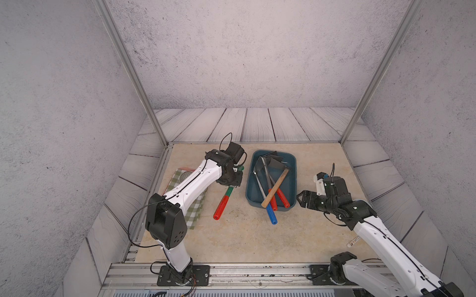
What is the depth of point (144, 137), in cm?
103.8
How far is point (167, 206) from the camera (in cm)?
49.1
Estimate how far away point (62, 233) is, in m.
0.564
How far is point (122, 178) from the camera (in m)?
0.842
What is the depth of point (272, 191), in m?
0.874
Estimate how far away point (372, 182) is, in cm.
98.4
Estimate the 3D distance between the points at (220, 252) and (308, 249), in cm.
38.5
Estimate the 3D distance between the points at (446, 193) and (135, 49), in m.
1.330
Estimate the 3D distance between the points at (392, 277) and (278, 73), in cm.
101.2
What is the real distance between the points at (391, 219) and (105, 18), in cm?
148.3
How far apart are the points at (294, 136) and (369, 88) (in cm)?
47.1
